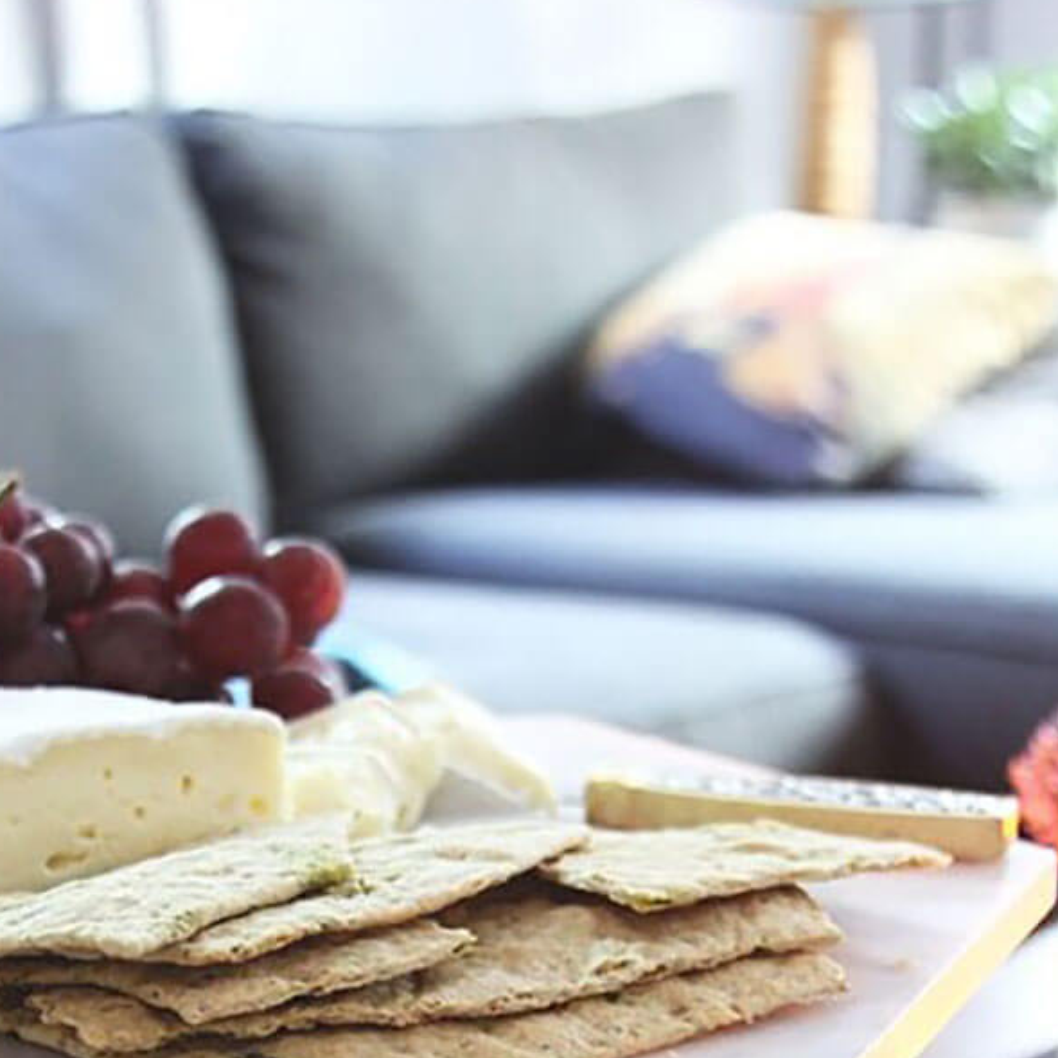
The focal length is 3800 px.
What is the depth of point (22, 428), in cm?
287.8
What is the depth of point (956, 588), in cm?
292.2
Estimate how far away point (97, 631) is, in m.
1.38
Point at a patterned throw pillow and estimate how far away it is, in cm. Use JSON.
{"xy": [816, 343], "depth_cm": 341.5}
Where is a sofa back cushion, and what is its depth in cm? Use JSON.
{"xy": [440, 282], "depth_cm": 340.9}
